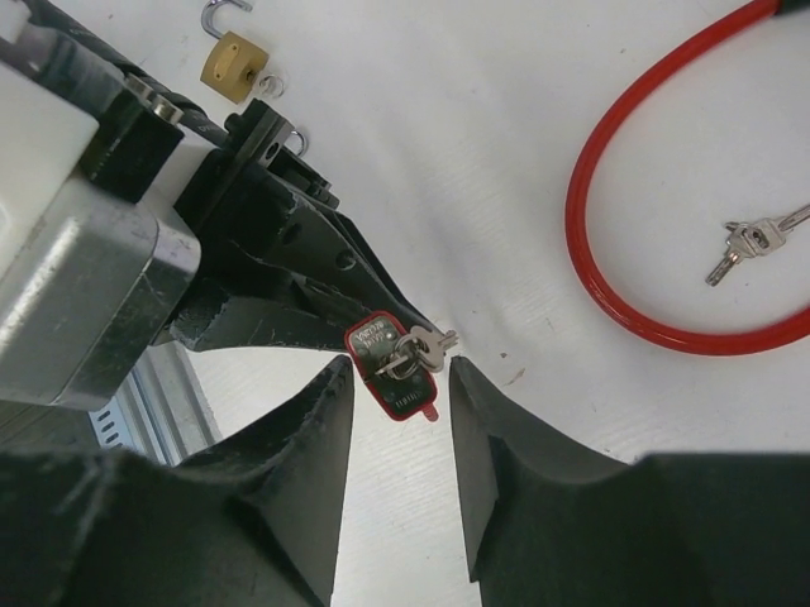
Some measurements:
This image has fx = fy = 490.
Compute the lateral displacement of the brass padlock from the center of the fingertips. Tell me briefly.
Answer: Just about 137 mm to the left.
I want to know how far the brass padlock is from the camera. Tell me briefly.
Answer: That's 391 mm.
